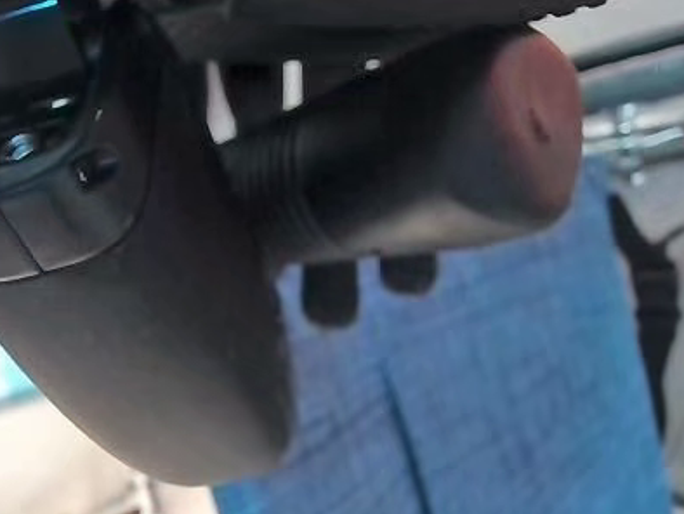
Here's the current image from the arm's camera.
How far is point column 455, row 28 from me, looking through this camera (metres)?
0.069 metres from the camera.

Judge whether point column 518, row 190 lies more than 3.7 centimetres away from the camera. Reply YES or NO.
YES

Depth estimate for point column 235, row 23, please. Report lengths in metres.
Depth: 0.062 metres.

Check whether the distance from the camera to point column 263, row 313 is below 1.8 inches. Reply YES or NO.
NO

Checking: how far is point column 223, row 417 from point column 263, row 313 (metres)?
Around 0.016 metres.

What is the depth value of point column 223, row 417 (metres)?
Maybe 0.071 metres.

